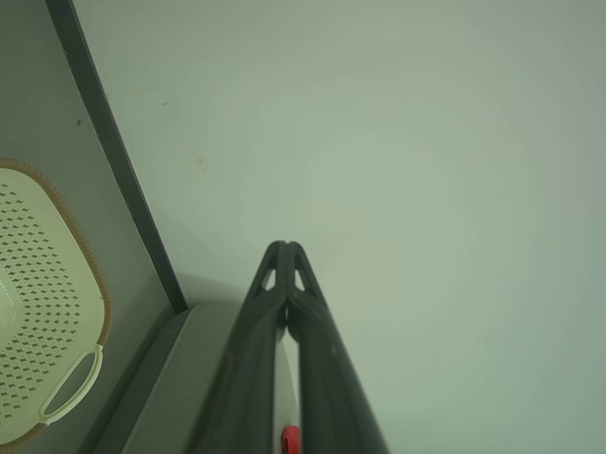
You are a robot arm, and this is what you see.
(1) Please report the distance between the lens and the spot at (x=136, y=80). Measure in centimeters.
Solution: approx. 50.6 cm
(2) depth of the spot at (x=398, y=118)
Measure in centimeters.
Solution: approx. 48.9 cm
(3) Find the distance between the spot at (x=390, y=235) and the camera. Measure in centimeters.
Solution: approx. 57.3 cm
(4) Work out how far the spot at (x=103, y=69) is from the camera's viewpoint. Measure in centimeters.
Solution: approx. 49.2 cm
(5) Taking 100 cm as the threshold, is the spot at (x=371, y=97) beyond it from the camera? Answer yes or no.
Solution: no
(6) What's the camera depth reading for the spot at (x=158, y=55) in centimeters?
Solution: approx. 48.5 cm
